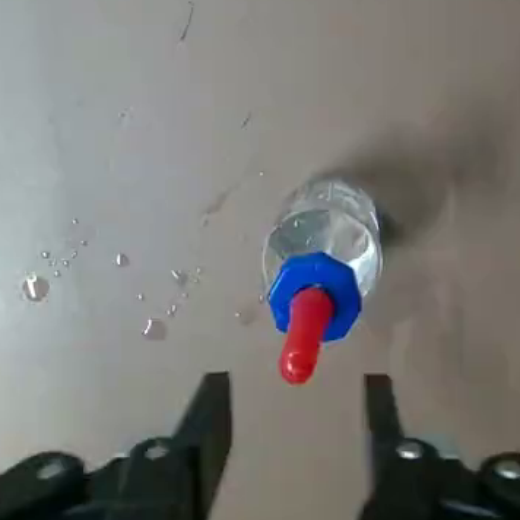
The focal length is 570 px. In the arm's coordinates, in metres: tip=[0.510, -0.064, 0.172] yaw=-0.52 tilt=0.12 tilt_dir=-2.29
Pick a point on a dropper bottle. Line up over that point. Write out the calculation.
Dropper bottle: pixel (322, 260)
Spot straight below the gripper: (307, 347)
Offset right in the picture ≈ 0.004 m
Offset up in the picture ≈ 0.017 m
Picture right, in the arm's axes = (cos(yaw), sin(yaw)) = (cos(-0.52), sin(-0.52)) = (0.868, -0.497)
Picture up, in the arm's axes = (-sin(yaw), cos(yaw)) = (0.497, 0.868)
Move = offset right × picture right + offset up × picture up = 0.004 × (0.868, -0.497) + 0.017 × (0.497, 0.868) = (0.012, 0.013) m
New position = tip + move = (0.510, -0.064) + (0.012, 0.013) = (0.522, -0.051) m
Distance to move = √(0.012² + 0.013²) = 0.018 m
Lined up already (within 0.02 m)? 0.018 < 0.02, so yes
